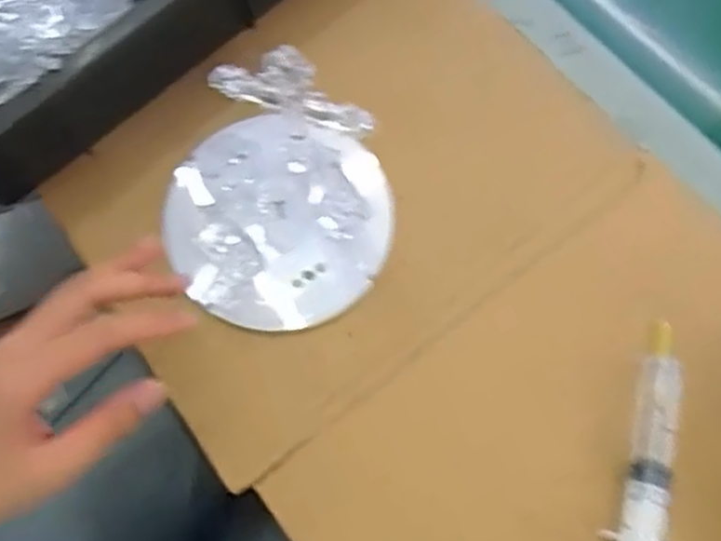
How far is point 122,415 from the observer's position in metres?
0.330

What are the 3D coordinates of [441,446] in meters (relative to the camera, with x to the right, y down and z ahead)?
(0.041, 0.088, 0.411)

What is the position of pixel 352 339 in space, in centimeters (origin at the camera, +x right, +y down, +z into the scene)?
(-0.6, 3.5, 42.4)

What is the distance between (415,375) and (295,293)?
7.9 cm

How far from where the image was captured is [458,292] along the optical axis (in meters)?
0.435

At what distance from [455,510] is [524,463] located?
0.043m

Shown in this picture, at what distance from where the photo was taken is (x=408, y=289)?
0.432 metres

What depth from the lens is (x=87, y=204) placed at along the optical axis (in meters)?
0.438

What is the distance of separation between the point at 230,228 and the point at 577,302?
20.0cm

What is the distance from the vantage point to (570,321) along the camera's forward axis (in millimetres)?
431

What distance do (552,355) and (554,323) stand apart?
18mm

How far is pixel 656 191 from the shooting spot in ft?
1.454

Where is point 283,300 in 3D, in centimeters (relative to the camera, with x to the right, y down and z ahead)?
(-4.5, 1.4, 42.7)

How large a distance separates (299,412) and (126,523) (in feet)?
0.531

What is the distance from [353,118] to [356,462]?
0.178 meters

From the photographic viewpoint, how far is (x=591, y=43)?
0.489 metres

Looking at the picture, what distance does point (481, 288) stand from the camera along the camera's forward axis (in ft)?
1.430

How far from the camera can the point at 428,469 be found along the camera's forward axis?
0.408 meters
